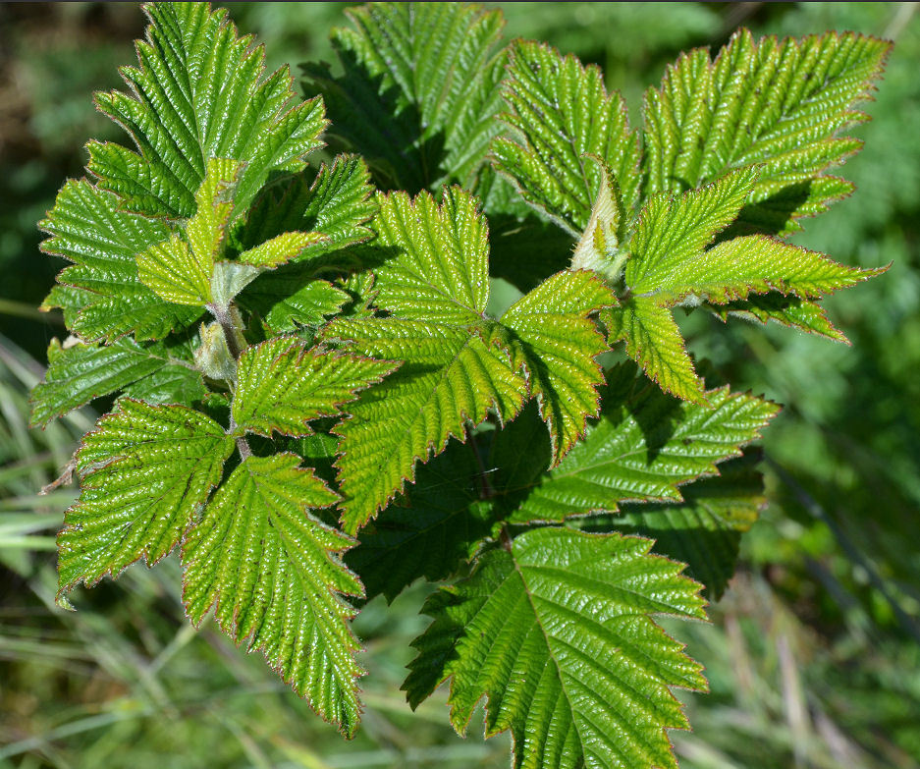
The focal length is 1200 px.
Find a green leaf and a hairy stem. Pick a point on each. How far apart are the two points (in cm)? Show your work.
Green leaf: at (426, 347), depth ≈ 20.0 cm
Hairy stem: at (235, 352), depth ≈ 20.3 cm
Offset across the image ≈ 3.3 cm
Depth offset = 20.3 − 20.0 = 0.3 cm
Straight-line distance = √(offset across the image² + depth offset²) = √(3.3² + 0.3²) = 3.3 cm
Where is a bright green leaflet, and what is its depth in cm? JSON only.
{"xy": [279, 579], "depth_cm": 19.1}
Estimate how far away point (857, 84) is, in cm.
22.6
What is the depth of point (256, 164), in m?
0.209
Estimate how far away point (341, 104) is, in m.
0.242
